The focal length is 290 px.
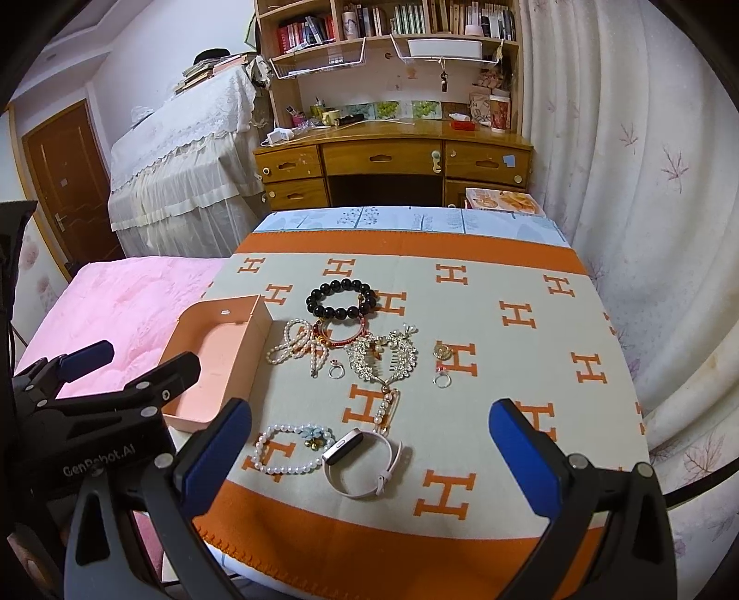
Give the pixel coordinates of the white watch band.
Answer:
(365,466)

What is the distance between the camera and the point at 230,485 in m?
0.223

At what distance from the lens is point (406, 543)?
179mm

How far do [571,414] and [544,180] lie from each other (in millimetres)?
954

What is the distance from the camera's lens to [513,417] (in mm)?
91

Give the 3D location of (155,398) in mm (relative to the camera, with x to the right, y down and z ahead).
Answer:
(-94, 35, 93)

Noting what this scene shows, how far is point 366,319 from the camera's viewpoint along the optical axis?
0.358 m

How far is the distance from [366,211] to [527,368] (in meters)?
0.450

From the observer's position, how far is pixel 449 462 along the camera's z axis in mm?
227

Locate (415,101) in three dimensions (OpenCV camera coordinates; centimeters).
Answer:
(24.2, -115.6, 116.9)

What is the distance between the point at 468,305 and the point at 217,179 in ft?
4.265

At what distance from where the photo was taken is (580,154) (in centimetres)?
50.3

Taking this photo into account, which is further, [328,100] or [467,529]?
[328,100]

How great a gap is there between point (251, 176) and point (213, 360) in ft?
3.996

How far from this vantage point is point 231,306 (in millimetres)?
355

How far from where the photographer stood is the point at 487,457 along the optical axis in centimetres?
22.3

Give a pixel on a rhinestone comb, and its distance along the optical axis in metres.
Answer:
(384, 356), 0.317 metres

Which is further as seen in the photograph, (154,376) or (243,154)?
(243,154)

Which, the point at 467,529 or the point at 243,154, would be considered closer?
the point at 467,529
